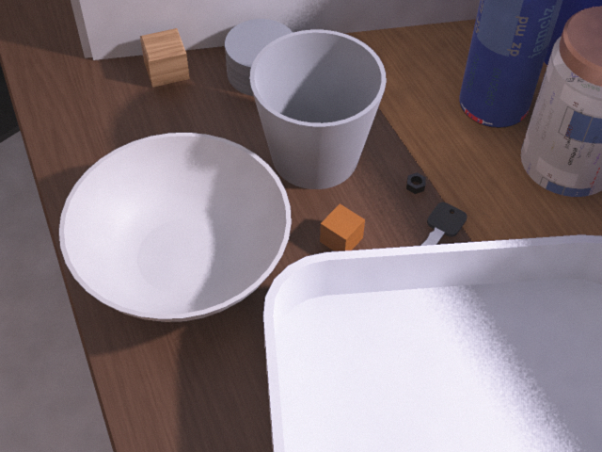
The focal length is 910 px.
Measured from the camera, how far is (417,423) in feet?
1.766

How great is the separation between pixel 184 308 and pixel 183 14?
0.810 feet

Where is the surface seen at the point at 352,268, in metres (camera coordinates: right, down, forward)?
(0.032, 0.027, 0.567)

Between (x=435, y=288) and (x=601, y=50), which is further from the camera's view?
(x=435, y=288)

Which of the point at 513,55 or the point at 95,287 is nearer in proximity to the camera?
the point at 95,287

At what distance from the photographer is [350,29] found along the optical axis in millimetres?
739

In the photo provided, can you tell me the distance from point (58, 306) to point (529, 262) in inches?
43.53

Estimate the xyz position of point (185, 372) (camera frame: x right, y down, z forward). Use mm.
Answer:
(-71, 90, 560)

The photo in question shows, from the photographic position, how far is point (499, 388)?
55.2 cm

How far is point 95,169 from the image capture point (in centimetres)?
59.8

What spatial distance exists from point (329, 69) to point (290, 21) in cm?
9.8

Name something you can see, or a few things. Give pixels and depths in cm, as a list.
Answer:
- key (444, 222): 62.6 cm
- block (165, 57): 68.3 cm

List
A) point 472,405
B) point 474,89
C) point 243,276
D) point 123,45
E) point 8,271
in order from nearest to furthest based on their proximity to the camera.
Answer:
point 472,405 → point 243,276 → point 474,89 → point 123,45 → point 8,271

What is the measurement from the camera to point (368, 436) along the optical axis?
1.749 ft

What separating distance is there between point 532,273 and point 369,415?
146 mm

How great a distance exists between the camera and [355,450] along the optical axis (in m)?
0.528

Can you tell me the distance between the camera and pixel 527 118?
68.8cm

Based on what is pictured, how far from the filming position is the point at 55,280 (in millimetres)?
1561
